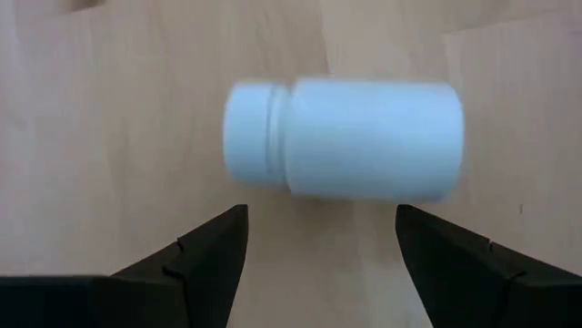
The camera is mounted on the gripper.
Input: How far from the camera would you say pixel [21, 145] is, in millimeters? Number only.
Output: 139
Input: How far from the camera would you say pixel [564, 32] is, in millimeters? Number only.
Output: 114
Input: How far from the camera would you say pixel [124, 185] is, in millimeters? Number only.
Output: 134
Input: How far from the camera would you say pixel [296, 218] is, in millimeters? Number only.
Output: 127
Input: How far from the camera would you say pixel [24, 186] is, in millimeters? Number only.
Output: 139
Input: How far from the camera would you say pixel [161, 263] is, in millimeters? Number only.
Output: 63
